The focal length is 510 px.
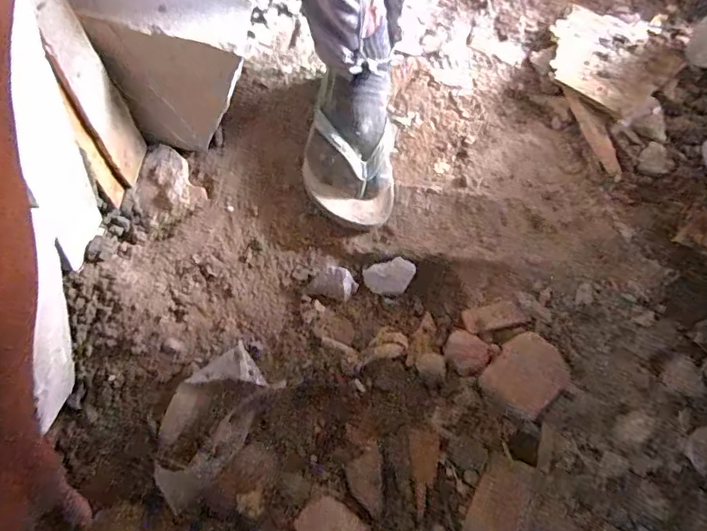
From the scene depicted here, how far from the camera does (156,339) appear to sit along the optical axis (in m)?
0.562

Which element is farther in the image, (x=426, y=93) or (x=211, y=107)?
(x=426, y=93)

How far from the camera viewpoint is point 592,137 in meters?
0.707

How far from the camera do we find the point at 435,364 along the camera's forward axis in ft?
1.954

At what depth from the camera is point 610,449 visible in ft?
1.872

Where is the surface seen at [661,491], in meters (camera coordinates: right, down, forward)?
(0.316, 0.234, 0.552)

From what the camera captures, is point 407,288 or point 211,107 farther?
point 407,288

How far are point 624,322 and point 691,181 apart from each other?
0.219 metres

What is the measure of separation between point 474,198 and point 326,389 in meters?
0.309

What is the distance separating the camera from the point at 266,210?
0.643m

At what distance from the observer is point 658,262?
636mm

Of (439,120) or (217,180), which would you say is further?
(439,120)

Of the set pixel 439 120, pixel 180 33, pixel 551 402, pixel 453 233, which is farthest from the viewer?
pixel 439 120

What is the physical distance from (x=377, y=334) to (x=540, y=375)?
0.610 ft

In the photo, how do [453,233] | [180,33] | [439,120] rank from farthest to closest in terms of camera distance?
[439,120] > [453,233] > [180,33]

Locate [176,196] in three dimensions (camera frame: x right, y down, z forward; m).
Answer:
(-0.220, -0.085, 0.613)

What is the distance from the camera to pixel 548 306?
61.9 centimetres

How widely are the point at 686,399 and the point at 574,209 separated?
24.8 centimetres

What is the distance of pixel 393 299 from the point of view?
24.22 inches

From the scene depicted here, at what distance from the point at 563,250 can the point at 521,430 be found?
22.5cm

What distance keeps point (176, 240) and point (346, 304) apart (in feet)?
0.735

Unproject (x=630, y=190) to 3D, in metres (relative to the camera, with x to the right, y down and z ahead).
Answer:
(0.355, -0.097, 0.689)

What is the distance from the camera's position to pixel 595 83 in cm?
73.7
